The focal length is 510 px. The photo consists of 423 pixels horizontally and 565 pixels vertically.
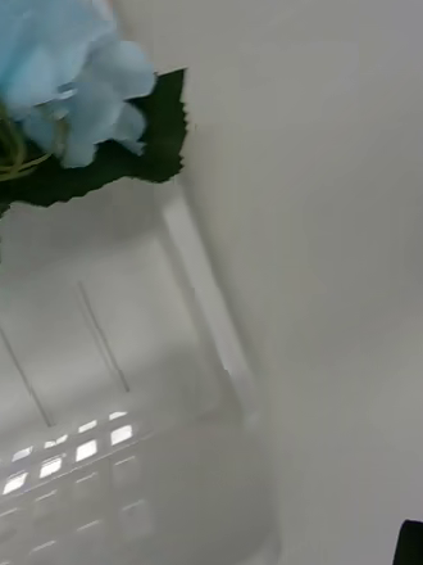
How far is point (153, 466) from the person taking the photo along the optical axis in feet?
0.93

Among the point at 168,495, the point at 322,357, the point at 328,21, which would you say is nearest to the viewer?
the point at 168,495

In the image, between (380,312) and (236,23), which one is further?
(380,312)

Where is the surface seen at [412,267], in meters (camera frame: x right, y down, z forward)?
(0.131, -0.010, 0.339)

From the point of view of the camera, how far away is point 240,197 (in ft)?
0.99

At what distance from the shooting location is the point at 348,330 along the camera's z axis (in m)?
0.34

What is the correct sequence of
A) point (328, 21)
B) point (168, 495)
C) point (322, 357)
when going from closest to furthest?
point (168, 495) → point (328, 21) → point (322, 357)

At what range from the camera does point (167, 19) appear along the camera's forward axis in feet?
0.89

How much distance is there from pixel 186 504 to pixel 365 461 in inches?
6.60

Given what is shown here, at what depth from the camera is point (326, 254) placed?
0.32m

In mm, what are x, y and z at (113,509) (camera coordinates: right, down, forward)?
(-52, 121, 263)

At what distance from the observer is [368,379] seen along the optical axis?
0.35 metres

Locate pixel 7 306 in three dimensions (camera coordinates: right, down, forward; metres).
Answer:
(-0.114, 0.013, 0.273)

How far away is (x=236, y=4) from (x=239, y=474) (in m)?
0.25

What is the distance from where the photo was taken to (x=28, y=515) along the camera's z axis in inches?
10.93

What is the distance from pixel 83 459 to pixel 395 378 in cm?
21.5

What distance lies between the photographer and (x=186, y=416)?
1.010 ft

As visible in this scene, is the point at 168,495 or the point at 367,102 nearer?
the point at 168,495

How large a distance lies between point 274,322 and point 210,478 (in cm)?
10.7

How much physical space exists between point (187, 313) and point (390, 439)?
181mm

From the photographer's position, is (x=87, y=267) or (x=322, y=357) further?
(x=322, y=357)

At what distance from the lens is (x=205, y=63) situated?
11.09 inches

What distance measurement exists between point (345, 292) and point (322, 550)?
195mm
